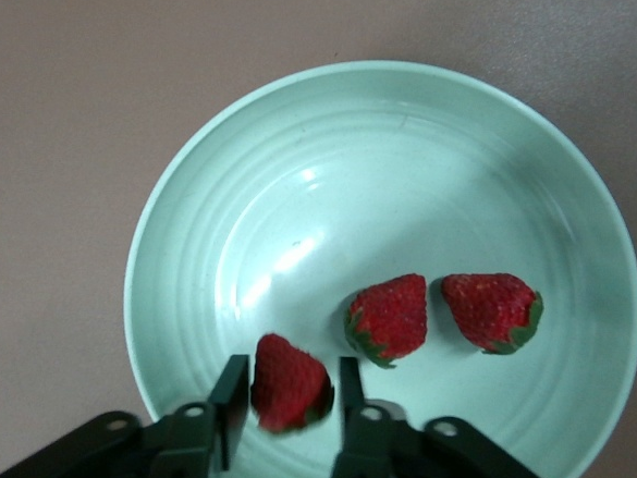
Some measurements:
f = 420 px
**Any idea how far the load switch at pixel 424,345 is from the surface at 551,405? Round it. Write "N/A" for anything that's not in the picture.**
N/A

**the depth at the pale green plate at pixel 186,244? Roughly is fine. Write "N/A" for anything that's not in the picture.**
Approximately 183 millimeters

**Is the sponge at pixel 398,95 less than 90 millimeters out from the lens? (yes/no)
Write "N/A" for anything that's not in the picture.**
N/A

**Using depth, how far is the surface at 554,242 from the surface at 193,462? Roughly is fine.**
Approximately 150 millimeters

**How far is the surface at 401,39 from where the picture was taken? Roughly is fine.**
Approximately 175 millimeters

